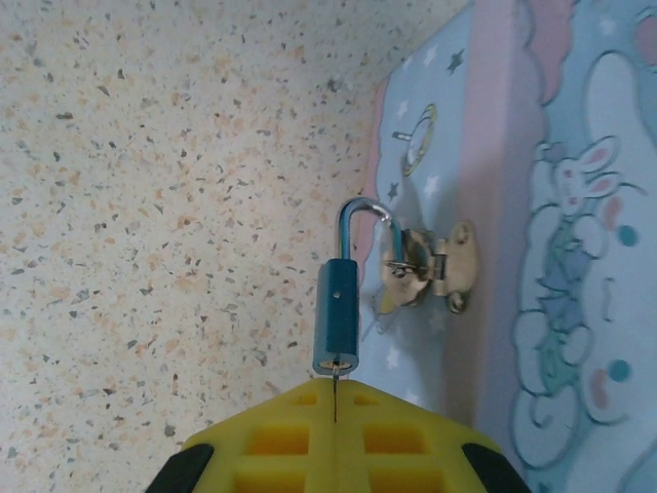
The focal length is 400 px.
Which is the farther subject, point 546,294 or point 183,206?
point 183,206

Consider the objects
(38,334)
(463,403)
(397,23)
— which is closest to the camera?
(463,403)

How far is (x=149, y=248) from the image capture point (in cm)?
13.0

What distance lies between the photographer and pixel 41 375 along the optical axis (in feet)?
0.384

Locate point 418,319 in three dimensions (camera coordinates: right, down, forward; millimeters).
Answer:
(24, 19, 109)

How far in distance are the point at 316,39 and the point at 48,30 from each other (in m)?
0.089

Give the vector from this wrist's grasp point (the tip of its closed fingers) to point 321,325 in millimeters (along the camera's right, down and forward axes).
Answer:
(-3, -17, 1)

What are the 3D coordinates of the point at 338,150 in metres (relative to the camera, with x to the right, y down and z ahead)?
(0.003, -0.039, 0.156)

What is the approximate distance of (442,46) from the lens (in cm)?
12.1

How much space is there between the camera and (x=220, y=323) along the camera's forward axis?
13.7cm

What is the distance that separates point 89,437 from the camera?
0.121 metres

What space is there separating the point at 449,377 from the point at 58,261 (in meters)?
0.116

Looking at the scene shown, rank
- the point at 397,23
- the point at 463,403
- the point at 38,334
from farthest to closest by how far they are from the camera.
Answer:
the point at 397,23
the point at 38,334
the point at 463,403

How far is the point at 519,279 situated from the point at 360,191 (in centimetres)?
8.2

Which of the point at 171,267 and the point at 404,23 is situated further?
the point at 404,23

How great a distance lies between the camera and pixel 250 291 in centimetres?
14.1

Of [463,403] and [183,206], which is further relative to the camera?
[183,206]

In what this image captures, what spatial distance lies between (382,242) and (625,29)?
0.290 feet

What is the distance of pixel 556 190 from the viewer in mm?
95

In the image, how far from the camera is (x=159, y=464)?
12.8 centimetres

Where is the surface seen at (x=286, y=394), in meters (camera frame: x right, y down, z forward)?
(-0.009, 0.029, 0.082)

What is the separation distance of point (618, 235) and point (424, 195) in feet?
0.165

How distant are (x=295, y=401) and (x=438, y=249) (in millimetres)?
52

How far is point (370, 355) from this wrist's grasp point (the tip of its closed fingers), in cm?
4.1

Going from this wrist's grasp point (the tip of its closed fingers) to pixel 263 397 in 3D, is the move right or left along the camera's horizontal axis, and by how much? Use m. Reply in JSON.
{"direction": "left", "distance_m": 0.025}

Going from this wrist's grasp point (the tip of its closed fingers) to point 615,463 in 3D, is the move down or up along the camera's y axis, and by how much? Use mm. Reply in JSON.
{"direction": "down", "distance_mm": 18}

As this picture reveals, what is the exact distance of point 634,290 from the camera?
0.103 m
